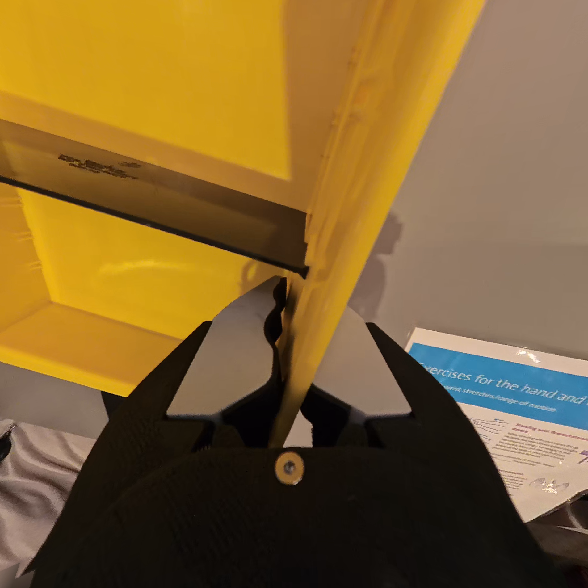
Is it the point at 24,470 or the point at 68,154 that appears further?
the point at 24,470

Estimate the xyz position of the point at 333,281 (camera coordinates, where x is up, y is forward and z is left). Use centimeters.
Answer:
(0.3, 6.1, -1.0)

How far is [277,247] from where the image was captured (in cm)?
9.6

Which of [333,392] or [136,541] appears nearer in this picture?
[136,541]

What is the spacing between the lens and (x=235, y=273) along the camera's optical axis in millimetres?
166

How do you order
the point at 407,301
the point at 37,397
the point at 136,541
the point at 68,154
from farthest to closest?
the point at 37,397 → the point at 407,301 → the point at 68,154 → the point at 136,541

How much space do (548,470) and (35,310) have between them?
0.46 m

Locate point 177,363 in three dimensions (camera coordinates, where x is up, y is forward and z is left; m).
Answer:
(-0.022, 0.078, 0.037)

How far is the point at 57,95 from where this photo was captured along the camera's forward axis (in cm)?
13.0

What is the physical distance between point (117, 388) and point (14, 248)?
116mm

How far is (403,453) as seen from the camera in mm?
56

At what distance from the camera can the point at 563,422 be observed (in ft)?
0.65

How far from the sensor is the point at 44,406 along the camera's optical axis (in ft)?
0.99

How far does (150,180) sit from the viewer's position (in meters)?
0.12

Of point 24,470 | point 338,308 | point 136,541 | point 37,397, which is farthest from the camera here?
point 24,470

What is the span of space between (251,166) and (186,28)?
5.9cm

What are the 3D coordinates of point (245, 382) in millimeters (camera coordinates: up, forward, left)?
(-26, 72, 14)

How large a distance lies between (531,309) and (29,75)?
31.0 centimetres

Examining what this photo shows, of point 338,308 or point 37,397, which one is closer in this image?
point 338,308

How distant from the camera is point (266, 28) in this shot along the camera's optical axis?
0.11 meters

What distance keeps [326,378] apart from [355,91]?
9.4 centimetres

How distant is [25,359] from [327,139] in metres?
0.24

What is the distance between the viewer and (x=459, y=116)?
11.5cm
